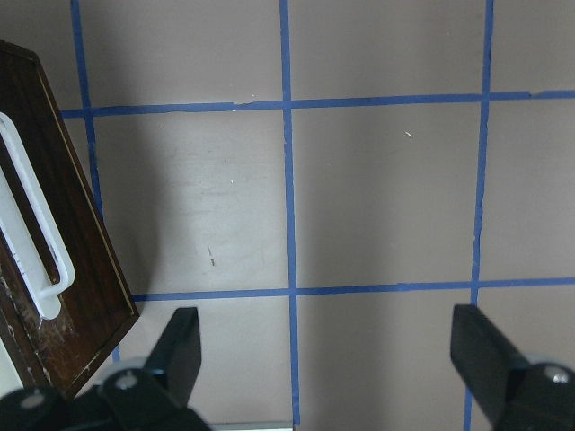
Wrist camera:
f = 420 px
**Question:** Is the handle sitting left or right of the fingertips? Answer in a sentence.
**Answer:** With respect to the fingers, the handle is located on the left.

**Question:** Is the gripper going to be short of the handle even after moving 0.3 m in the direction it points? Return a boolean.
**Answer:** false

